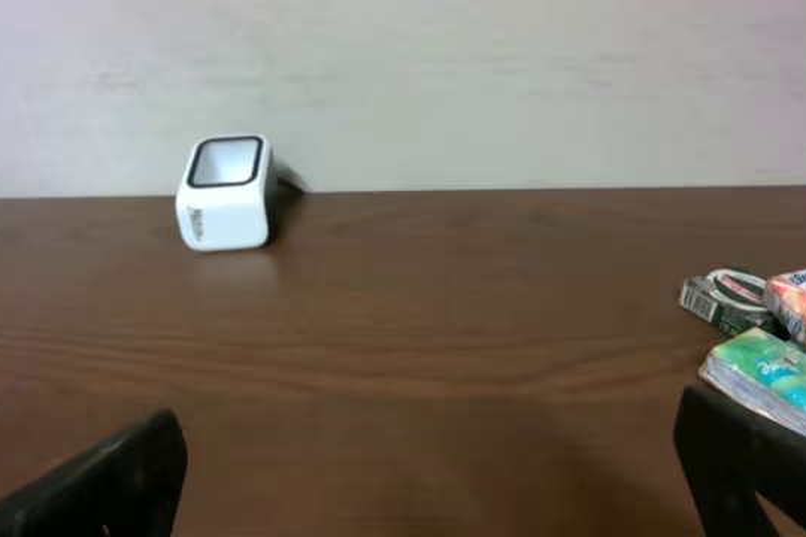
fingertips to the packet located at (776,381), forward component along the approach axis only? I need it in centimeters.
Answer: 15.7 centimeters
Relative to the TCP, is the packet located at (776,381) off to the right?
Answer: yes
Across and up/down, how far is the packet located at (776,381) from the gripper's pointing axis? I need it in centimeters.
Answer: 20.9 centimeters to the right, then 10.6 centimeters down
